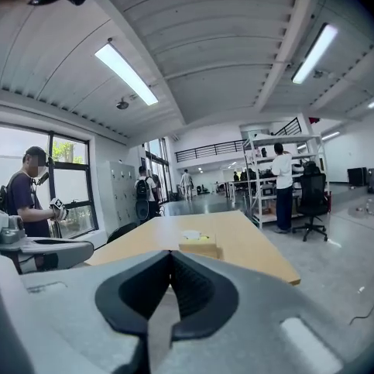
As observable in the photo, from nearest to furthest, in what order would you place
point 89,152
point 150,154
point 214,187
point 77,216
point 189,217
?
1. point 189,217
2. point 77,216
3. point 89,152
4. point 150,154
5. point 214,187

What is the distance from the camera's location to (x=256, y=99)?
2080mm

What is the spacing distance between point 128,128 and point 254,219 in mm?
3625

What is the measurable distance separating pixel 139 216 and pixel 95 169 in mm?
1389

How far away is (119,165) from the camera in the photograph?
212.6 cm

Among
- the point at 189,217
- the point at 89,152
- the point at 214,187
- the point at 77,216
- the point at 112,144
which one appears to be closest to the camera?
the point at 189,217

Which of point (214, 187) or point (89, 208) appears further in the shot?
point (214, 187)

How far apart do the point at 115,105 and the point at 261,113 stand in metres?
3.212

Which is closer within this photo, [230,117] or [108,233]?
[108,233]

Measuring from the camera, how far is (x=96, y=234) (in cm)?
179.1

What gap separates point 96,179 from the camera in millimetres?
1960

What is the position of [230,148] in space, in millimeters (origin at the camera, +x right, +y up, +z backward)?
(1780, 1544, -4498)

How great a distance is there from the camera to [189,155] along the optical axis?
480.2 cm

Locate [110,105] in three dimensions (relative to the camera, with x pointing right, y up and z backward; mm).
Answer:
(-1319, 1486, -1581)

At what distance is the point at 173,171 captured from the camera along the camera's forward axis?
484.9cm

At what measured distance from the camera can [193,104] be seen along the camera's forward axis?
7.163ft

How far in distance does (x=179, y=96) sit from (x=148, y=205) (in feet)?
7.546

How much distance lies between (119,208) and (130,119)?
1.928 meters

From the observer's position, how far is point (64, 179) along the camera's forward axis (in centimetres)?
145.7

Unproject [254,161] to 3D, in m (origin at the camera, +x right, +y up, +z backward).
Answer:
(1.285, 0.487, -2.084)

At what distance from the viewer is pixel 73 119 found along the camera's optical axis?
4.421 feet

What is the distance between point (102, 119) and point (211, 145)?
387.3 cm

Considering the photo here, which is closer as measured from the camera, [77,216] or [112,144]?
[77,216]
